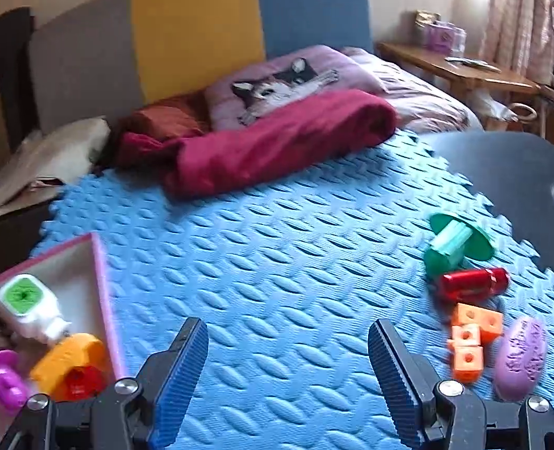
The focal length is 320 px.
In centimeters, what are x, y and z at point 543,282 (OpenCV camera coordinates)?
(27.6, 5.6, 24.3)

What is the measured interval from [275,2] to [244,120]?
0.456m

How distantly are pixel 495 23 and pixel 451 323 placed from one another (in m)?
1.693

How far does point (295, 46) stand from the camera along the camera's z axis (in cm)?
87.3

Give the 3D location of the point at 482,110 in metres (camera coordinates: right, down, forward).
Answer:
(0.749, -0.432, 0.951)

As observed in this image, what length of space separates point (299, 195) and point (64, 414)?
1.058ft

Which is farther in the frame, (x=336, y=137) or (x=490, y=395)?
(x=336, y=137)

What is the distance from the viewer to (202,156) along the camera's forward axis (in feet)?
1.214

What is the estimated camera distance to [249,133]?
0.427m

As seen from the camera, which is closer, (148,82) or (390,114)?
(390,114)

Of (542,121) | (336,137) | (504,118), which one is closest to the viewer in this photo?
(336,137)

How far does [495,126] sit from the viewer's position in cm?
95.1

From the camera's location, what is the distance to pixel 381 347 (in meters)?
0.099

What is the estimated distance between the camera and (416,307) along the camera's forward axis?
0.240 meters

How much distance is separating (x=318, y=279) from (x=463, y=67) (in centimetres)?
109.6

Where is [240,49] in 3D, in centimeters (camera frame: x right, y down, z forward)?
(-10.9, -52.1, 84.6)

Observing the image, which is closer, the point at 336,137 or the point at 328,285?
the point at 328,285

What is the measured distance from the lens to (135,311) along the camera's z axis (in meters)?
0.251

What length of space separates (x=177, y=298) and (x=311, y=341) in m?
0.119

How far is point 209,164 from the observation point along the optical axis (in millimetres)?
364

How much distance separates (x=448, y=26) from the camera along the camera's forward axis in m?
1.081

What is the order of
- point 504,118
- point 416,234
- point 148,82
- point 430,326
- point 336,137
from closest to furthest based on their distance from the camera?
point 430,326 < point 416,234 < point 336,137 < point 148,82 < point 504,118

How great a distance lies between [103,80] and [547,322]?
3.621 feet
